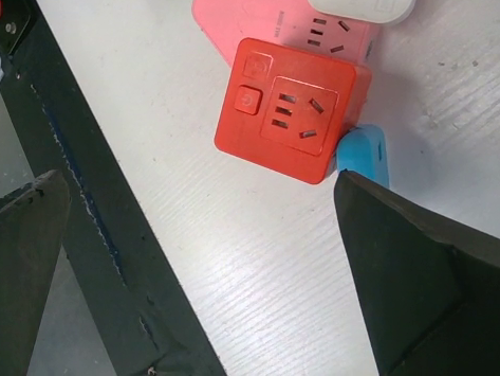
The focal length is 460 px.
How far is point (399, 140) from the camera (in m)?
0.27
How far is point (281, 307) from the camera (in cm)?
32.0
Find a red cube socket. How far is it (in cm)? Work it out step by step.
Location: (297, 90)
Edges: (274, 169), (307, 52)
Size in the image = √((307 − 274)² + (169 − 52)²) = 122 px
Physical size ≈ 5.8 cm
Depth = focal length × physical size / size in the image = 460 × 5.8 / 122 = 21.9 cm
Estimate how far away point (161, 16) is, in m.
0.39
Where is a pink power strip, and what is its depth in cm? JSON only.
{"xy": [254, 5], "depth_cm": 28.2}
